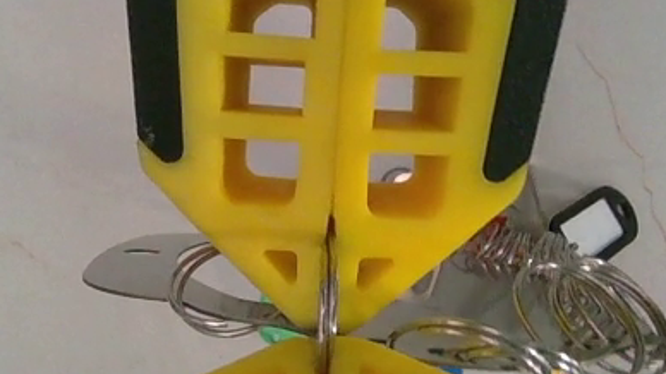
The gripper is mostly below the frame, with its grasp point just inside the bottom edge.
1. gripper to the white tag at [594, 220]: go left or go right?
right
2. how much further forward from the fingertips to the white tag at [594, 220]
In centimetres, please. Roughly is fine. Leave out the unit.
14
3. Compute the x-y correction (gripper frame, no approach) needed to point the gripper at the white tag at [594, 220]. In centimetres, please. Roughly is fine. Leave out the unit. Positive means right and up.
10, -7
